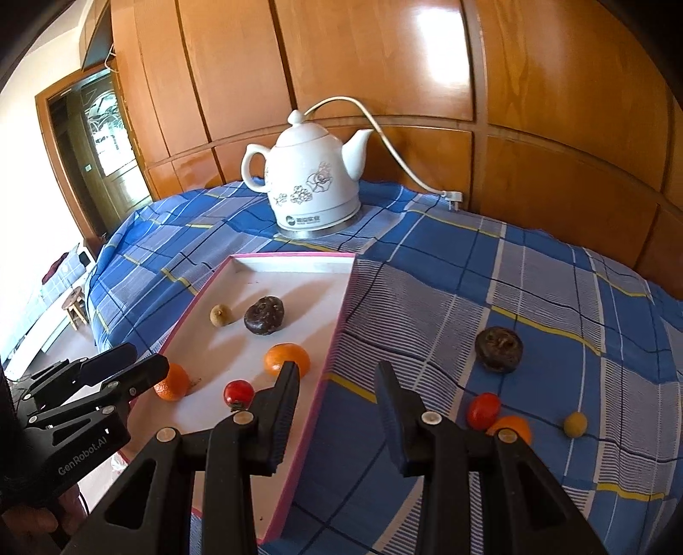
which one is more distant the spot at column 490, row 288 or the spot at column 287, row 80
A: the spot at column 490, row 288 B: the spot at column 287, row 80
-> B: the spot at column 287, row 80
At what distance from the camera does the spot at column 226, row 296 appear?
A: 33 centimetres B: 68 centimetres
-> A: 33 centimetres
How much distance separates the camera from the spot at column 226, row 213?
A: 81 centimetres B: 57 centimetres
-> B: 57 centimetres
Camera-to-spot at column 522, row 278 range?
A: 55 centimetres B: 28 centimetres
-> B: 28 centimetres
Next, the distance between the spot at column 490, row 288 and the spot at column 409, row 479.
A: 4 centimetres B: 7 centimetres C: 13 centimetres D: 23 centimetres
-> D: 23 centimetres
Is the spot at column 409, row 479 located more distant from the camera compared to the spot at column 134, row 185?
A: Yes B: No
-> B: No
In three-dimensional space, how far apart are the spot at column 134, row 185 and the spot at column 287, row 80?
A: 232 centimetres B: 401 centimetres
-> B: 401 centimetres
